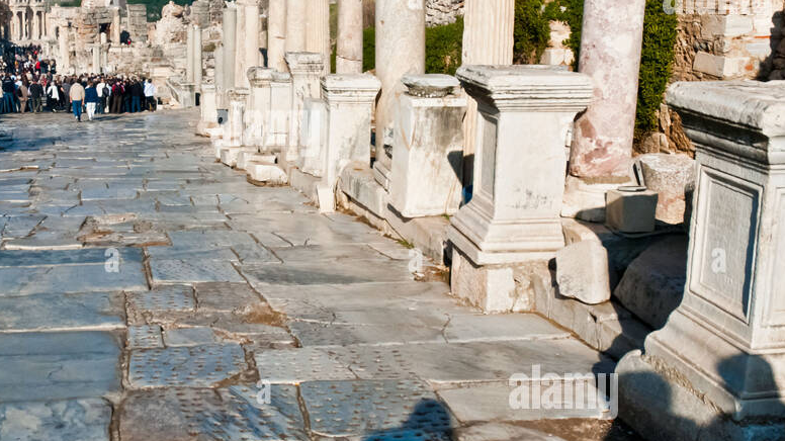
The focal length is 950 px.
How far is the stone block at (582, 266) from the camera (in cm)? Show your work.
Endpoints: (587, 238), (587, 304)
Physical size ≈ 32.1 cm
Size in the image = 304 − 238 = 66 px
Depth = focal length × physical size / size in the image = 950 × 32.1 / 66 = 462.0 cm
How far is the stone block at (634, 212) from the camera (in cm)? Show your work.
Endpoints: (605, 209), (656, 209)
Physical size ≈ 27.5 cm
Size in the image = 656 − 605 = 51 px
Depth = focal length × physical size / size in the image = 950 × 27.5 / 51 = 512.3 cm
